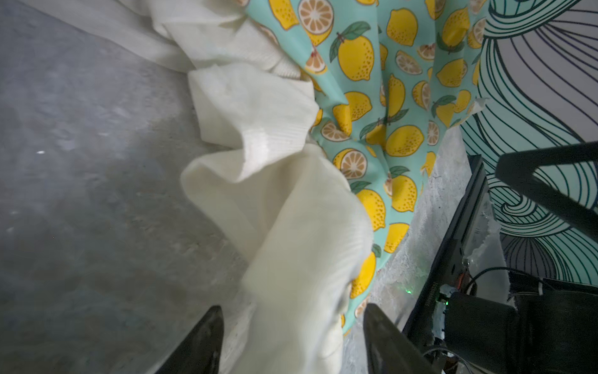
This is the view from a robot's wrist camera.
Q: distance between the point at <530, 193> and the point at <453, 298>? I need it in centimeters.
=> 14.3
what depth is the point at <110, 331> at
I need it in centimeters.
=> 9.2
Report the point-to-point distance between the point at <110, 331> and the point at <121, 313>. I need it in centimeters.
=> 0.7
is the camera less than 10 centimeters away from the point at <530, 193>
=> No
What's the as-the-crow-flies distance from the point at <316, 55> to the point at <376, 209>? I need it in centimeters.
=> 8.7
Is the point at <316, 55> less than 18 centimeters out from the lens?
=> Yes
What's farther from the viewpoint: the point at <376, 209> or the point at <464, 253>?
=> point at <464, 253>
From this vantage point, how far off is the point at <453, 298>? I need it in centimeters.
=> 23.6
